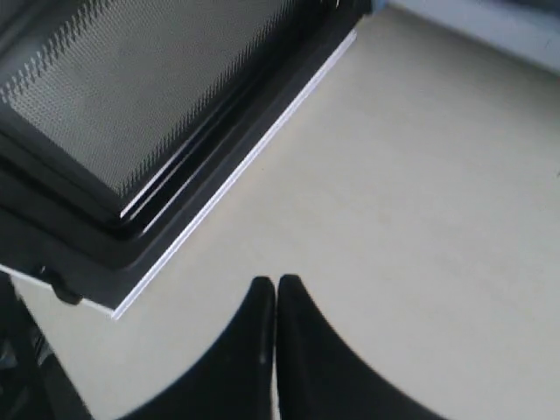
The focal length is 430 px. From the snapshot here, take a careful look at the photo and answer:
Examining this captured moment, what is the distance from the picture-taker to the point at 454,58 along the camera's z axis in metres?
0.395

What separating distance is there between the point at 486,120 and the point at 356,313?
192 millimetres

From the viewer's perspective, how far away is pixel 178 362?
33.9 cm

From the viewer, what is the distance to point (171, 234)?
361 mm

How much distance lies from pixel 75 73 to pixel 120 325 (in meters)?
0.222

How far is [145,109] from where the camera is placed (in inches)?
11.45

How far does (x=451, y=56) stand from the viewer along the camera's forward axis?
39.6 cm

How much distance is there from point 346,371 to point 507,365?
0.258 m

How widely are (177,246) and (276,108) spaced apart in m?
0.151

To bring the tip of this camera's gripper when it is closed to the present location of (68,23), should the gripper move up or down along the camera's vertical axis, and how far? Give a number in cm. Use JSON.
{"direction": "up", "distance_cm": 11.7}

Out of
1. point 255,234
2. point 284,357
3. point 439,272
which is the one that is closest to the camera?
point 284,357

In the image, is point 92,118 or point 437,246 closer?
point 92,118

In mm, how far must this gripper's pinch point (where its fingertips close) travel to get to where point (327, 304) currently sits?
217

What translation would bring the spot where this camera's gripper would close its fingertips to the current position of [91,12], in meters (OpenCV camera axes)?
(-0.097, -0.125, 0.107)

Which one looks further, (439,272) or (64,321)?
(64,321)

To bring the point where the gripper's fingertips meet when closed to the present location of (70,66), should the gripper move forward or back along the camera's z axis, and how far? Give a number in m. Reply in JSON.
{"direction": "forward", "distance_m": 0.114}

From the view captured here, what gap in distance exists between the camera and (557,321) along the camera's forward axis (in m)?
0.281

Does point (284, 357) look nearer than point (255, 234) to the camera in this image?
Yes

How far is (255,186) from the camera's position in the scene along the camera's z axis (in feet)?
1.290

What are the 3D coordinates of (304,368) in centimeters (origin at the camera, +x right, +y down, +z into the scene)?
(0.4, 3.0, 7.3)

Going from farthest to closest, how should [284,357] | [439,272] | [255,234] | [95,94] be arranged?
[255,234], [439,272], [95,94], [284,357]

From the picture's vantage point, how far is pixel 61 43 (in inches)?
8.79

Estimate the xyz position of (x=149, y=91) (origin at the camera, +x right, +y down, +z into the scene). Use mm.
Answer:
(-85, -66, 286)

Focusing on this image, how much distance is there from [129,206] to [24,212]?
0.088 metres

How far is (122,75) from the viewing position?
263 millimetres

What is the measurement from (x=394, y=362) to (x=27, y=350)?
0.381 metres

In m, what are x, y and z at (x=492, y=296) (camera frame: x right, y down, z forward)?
(0.146, 0.072, 0.298)
